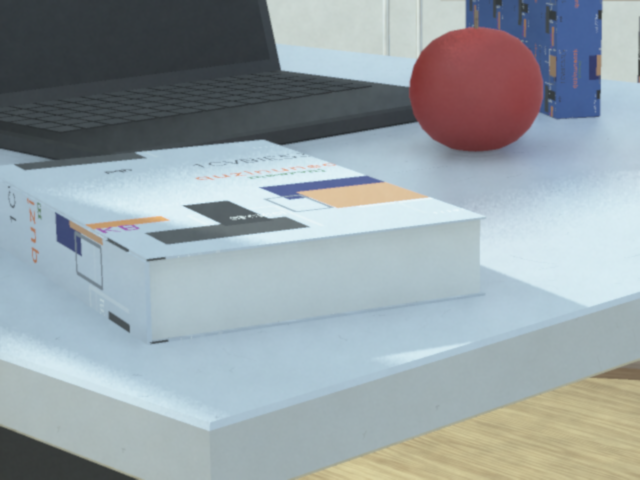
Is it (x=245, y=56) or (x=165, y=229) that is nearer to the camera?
(x=165, y=229)

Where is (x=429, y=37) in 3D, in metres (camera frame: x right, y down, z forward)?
(0.277, -0.512, 4.621)

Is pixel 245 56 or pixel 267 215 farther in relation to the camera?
pixel 245 56

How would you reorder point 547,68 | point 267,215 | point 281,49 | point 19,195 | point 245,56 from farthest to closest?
point 281,49, point 245,56, point 547,68, point 19,195, point 267,215

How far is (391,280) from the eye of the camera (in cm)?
73.7

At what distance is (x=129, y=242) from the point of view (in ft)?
2.339

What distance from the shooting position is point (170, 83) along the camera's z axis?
130.3 centimetres

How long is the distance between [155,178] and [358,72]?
2.026 ft

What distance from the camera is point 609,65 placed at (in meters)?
4.539

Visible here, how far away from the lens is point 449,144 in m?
1.072

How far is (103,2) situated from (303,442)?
700 mm

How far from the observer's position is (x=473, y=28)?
1.075 meters

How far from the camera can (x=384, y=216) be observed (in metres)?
0.753

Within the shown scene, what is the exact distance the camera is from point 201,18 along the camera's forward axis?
1.329 meters

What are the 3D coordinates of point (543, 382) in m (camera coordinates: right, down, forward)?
(0.088, 0.056, 0.720)

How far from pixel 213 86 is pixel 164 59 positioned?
4.6 centimetres

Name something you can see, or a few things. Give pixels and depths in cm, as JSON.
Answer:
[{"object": "laptop", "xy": [166, 80], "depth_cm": 130.1}]

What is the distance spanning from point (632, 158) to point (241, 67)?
0.385 metres
